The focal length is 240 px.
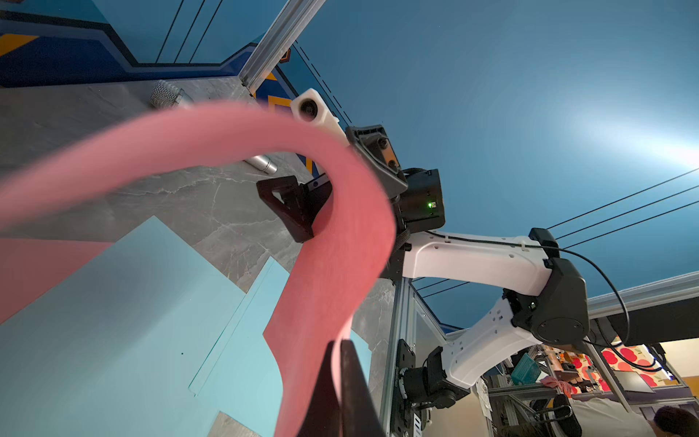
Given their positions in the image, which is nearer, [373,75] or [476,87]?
[476,87]

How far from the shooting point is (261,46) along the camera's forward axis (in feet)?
1.981

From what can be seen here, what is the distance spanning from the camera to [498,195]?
632 millimetres

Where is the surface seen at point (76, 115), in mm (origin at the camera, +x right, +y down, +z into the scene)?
(-339, -119, 312)

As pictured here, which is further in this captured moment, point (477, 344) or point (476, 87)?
point (476, 87)

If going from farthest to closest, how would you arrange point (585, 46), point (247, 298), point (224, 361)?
point (585, 46) > point (247, 298) > point (224, 361)

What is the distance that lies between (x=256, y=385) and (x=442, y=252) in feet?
1.006

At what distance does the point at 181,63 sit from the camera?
465 millimetres

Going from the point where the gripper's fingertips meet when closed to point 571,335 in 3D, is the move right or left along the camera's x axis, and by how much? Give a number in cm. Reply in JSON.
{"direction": "right", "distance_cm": 30.0}

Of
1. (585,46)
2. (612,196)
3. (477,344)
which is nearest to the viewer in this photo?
(477,344)

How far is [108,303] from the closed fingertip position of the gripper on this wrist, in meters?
0.301

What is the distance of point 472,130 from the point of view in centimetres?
58.4

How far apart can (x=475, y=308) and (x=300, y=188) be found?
2.612 ft

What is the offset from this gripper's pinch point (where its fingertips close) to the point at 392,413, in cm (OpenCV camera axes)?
(10.5, 33.6, 41.1)

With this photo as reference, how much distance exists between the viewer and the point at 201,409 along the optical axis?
0.280 metres

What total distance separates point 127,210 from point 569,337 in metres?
0.591

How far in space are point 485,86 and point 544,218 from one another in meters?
0.352

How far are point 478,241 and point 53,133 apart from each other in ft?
1.800

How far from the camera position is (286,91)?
67.2cm

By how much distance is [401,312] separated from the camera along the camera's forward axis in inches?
28.58

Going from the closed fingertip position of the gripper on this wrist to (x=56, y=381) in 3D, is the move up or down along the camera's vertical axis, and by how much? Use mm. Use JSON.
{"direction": "down", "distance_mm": 87}

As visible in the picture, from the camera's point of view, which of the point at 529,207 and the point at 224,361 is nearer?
the point at 224,361

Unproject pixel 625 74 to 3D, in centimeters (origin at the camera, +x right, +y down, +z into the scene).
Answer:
(54.2, -25.0, 46.6)

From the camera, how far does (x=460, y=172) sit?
63.3cm

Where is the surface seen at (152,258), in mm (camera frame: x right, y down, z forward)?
(-239, 52, 308)

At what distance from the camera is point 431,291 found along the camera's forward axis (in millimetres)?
828

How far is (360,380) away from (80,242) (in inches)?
13.61
